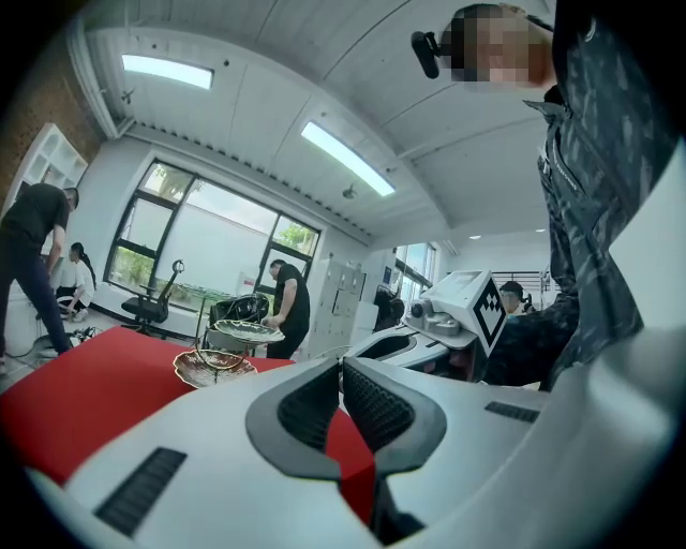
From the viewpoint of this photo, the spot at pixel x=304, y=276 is 10.8 feet away.
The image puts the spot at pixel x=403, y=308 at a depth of 11.4 feet.
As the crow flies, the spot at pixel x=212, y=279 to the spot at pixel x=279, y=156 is 7.3 feet.
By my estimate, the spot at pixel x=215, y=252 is 7.6 feet from the camera.
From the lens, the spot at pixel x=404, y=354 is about 0.5 feet away.
